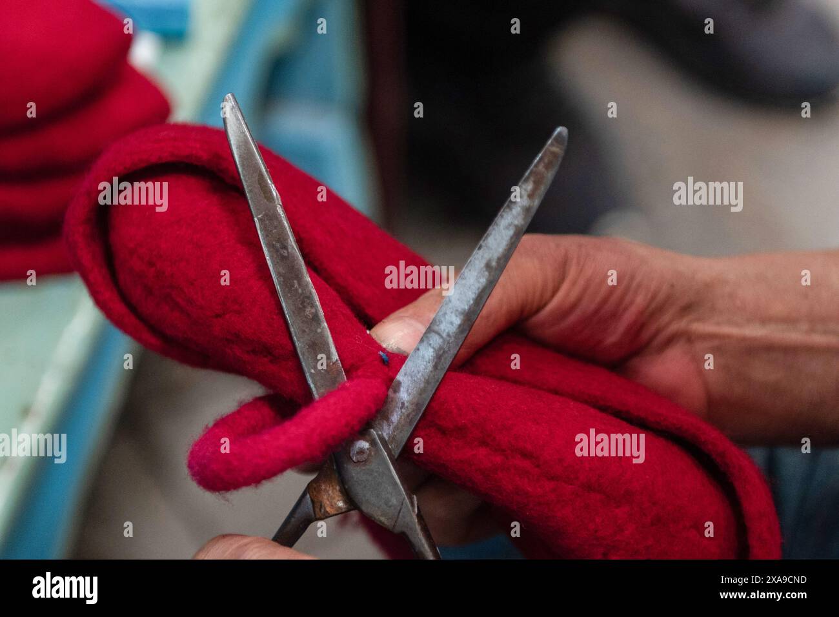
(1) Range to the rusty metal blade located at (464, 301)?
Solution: 39.3 cm
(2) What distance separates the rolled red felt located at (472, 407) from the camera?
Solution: 39.5 cm
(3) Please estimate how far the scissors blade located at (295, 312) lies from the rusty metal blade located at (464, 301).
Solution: 5.8 cm
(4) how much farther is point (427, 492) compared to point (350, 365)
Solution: 8.5 cm
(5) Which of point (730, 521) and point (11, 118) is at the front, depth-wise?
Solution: Point (730, 521)
